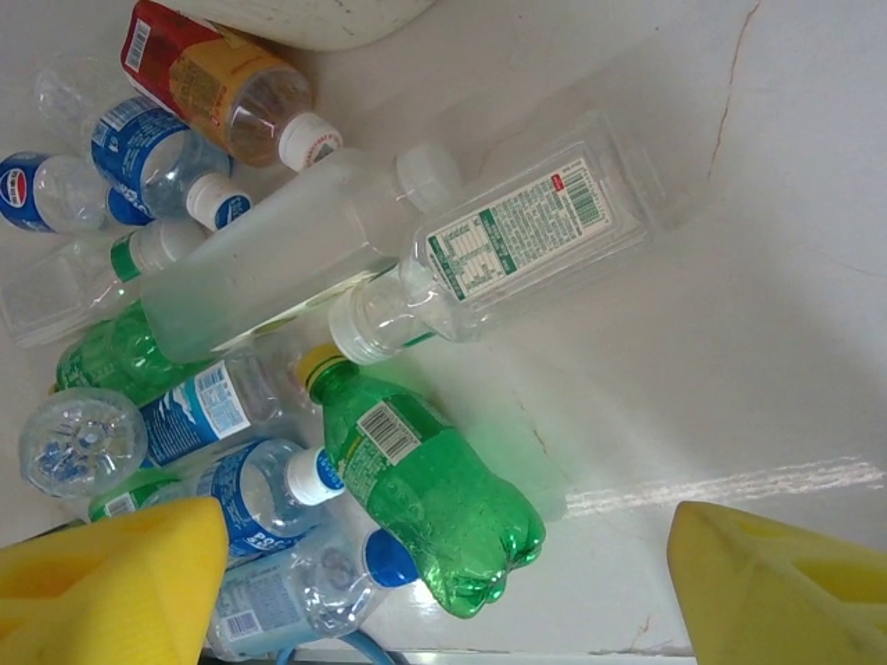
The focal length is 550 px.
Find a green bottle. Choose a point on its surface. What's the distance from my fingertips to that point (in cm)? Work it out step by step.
Where the fingertips would meet: at (448, 527), depth ≈ 9.4 cm
Green bottle: at (430, 485), depth ≈ 25.3 cm
Forward = object depth - fingertip depth = 25.3 - 9.4 = 15.9 cm
Right of the fingertips ≈ -0.6 cm
Down from the fingertips ≈ 3.7 cm
Total distance = √(forward² + right² + down²) = √(15.9² + (-0.6)² + 3.7²) = 16.3 cm
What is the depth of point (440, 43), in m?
0.273
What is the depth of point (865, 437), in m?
0.215
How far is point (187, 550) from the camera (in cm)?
8.2
